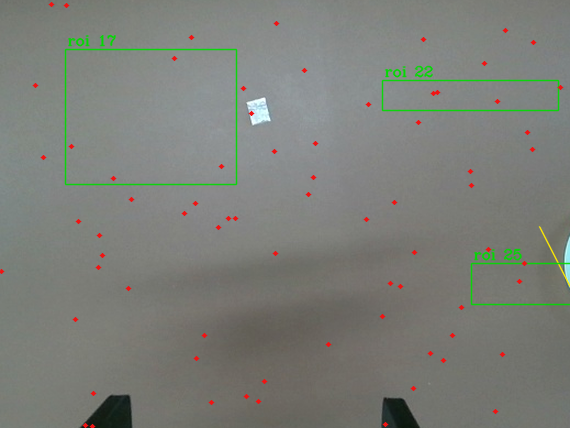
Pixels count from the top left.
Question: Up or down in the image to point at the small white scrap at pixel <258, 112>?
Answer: up

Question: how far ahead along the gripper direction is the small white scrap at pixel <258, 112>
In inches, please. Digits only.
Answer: 15.3

